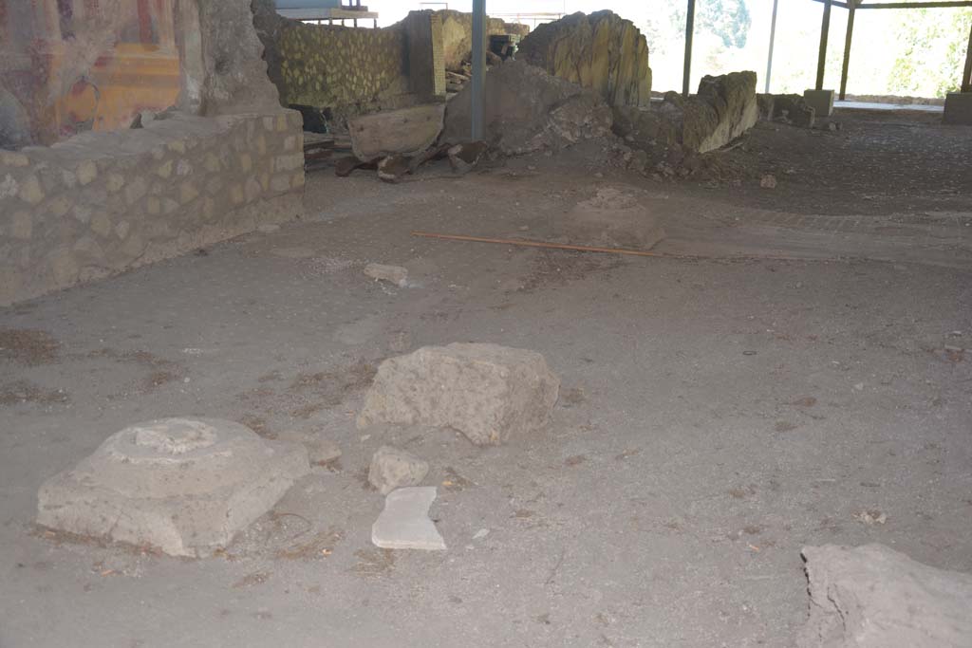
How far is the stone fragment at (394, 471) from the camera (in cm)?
391.6
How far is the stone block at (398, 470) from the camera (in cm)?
391.6
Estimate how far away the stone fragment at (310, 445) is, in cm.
417.6
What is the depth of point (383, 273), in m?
6.945
